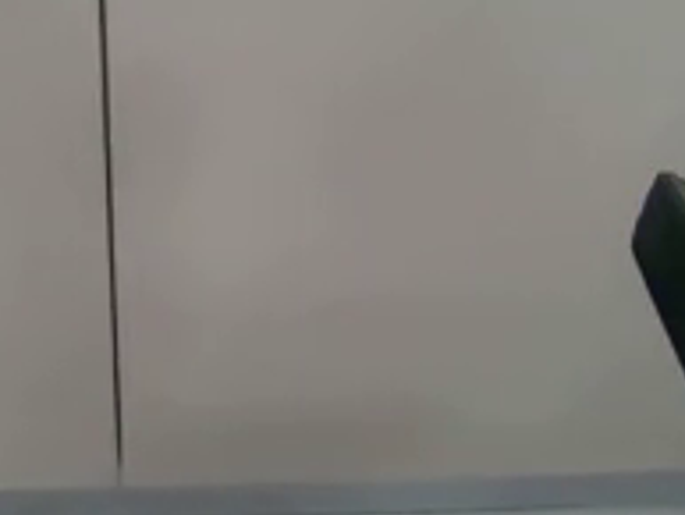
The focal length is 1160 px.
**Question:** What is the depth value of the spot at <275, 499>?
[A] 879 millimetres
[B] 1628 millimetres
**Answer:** A

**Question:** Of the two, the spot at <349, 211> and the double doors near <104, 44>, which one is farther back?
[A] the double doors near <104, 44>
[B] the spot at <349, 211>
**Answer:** B

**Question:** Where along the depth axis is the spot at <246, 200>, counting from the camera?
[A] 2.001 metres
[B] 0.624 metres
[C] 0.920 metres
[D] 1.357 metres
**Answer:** B

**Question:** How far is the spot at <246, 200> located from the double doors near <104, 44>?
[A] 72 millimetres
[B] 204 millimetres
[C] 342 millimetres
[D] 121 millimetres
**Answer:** D

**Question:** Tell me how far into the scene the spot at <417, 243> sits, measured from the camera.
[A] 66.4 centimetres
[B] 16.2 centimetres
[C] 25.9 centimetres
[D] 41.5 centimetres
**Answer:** A

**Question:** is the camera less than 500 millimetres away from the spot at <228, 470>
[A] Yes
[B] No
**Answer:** B

